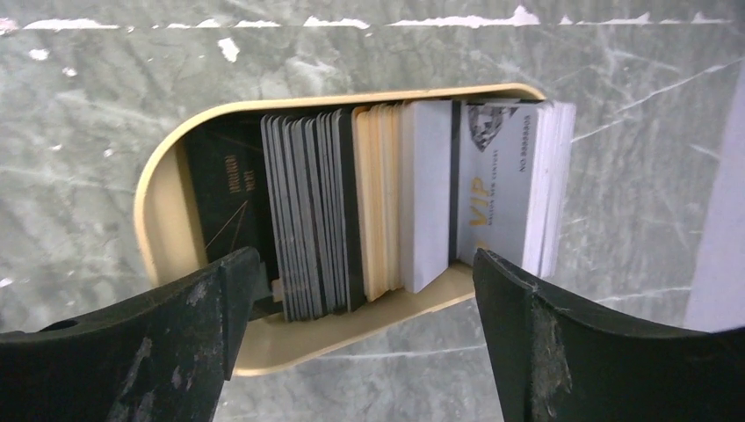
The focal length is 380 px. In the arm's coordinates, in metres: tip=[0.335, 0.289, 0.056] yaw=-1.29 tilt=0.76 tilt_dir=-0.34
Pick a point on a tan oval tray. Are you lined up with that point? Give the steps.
Tan oval tray: pixel (159, 221)
Going straight down, the gripper lands at: (350, 245)
Offset right in the image ≈ -0.069 m
Offset up in the image ≈ 0.016 m
Image right, in the arm's axes = (cos(yaw), sin(yaw)) = (cos(-1.29), sin(-1.29)) = (0.277, -0.961)
Image up, in the arm's axes = (-sin(yaw), cos(yaw)) = (0.961, 0.277)
Move = offset right × image right + offset up × image up = -0.069 × (0.277, -0.961) + 0.016 × (0.961, 0.277) = (-0.004, 0.071) m
Goal = tip + move = (0.335, 0.289) + (-0.004, 0.071) = (0.331, 0.360) m
Length of the move = √((-0.004)² + 0.071²) = 0.071 m
Lined up (within 0.02 m)? 0.071 ≥ 0.02, so no
